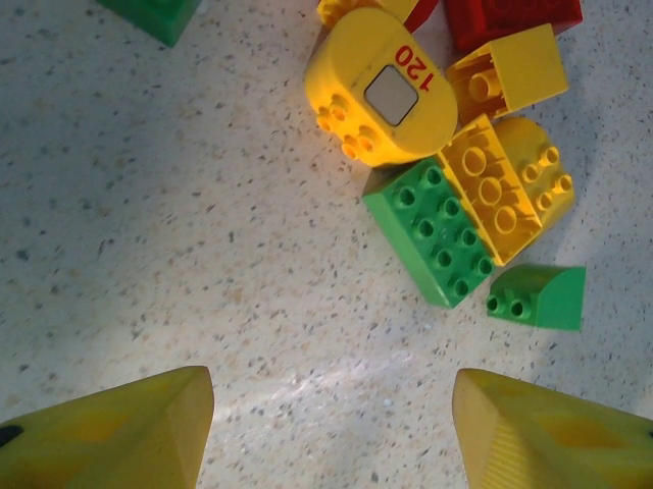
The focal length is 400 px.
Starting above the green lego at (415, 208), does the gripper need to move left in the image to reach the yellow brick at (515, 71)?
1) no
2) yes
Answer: 1) no
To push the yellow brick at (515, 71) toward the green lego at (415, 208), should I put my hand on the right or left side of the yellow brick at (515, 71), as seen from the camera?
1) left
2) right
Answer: 2) right
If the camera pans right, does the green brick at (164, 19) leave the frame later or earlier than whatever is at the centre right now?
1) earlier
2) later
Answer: 1) earlier
